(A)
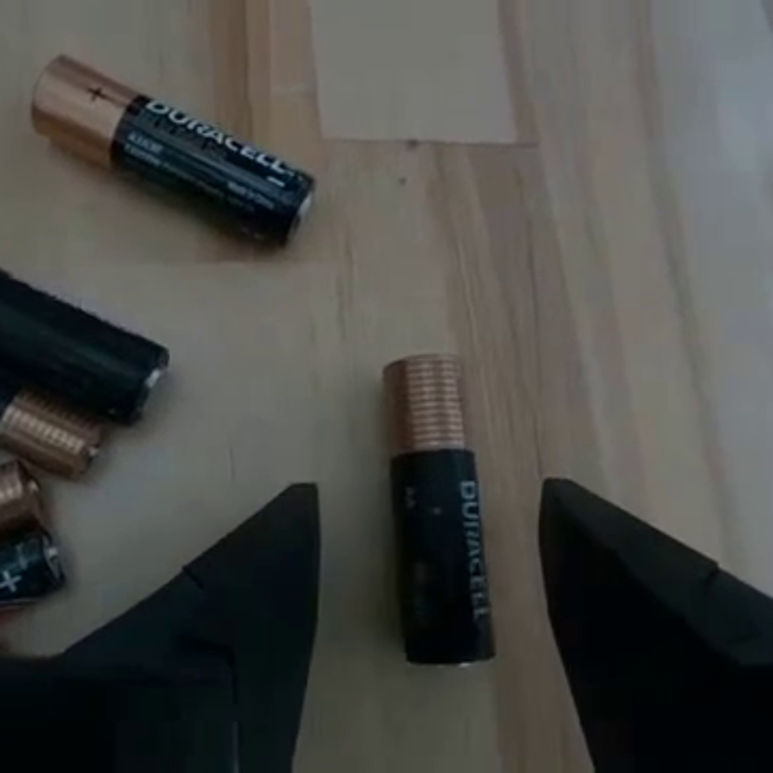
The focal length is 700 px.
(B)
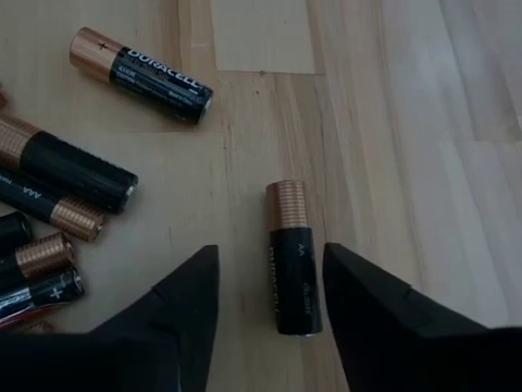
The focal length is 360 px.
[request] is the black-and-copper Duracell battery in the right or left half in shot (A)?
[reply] left
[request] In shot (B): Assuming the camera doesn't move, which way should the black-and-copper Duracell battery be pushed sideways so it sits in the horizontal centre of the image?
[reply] right
